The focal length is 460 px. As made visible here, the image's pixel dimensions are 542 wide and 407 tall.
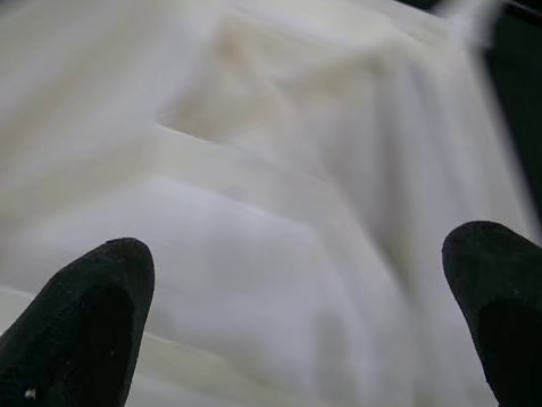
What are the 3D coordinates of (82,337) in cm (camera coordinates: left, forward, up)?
(2.8, 6.9, -2.0)

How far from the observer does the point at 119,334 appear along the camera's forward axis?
8.0 cm

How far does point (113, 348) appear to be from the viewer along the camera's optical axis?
78mm

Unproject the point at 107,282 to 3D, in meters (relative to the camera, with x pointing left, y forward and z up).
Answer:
(0.028, 0.077, -0.013)

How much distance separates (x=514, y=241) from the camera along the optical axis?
0.086m

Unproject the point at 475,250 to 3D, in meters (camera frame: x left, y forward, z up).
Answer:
(-0.040, 0.090, -0.009)

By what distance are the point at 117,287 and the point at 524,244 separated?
0.072 metres

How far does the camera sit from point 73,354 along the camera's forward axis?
0.066m

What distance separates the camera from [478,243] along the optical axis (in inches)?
3.56

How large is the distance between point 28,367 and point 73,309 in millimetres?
11

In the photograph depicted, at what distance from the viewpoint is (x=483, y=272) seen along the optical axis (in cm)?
8.6

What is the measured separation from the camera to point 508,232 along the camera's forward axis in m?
0.090

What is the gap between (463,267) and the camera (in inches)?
3.67

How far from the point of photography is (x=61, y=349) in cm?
6.5
